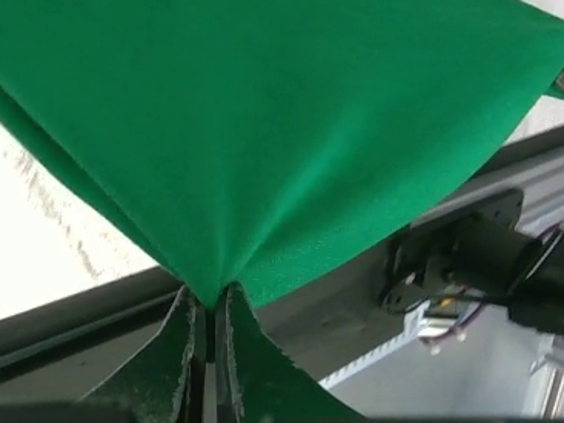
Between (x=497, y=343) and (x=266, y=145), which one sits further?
(x=497, y=343)

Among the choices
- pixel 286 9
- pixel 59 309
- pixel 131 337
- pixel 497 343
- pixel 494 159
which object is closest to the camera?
pixel 286 9

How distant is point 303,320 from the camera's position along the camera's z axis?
444 mm

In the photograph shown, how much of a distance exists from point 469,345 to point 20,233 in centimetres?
52.4

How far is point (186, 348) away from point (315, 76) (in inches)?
5.35

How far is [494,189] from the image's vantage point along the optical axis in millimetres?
584

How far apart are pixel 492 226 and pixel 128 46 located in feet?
1.347

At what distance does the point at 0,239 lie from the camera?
26.6 cm

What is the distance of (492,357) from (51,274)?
57.6cm

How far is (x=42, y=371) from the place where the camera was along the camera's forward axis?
302 mm

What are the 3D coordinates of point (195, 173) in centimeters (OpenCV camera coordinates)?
(-2.4, -1.1, 16.7)

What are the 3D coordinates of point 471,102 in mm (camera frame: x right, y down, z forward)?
(67, -39, 223)

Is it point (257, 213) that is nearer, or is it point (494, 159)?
point (257, 213)

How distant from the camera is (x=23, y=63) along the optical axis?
184 mm

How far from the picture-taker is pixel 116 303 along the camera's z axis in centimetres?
32.5

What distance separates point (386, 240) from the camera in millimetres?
488

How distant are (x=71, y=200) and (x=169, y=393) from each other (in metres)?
0.226

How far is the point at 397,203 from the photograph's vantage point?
193 mm

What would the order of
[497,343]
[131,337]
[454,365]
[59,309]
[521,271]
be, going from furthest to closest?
[497,343] > [454,365] > [521,271] > [131,337] > [59,309]

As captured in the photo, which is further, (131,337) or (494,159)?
(494,159)

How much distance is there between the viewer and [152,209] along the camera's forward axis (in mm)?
153

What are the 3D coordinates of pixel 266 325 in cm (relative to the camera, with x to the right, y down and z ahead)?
(-1.1, 7.9, 41.6)

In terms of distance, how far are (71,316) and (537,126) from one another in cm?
49.0
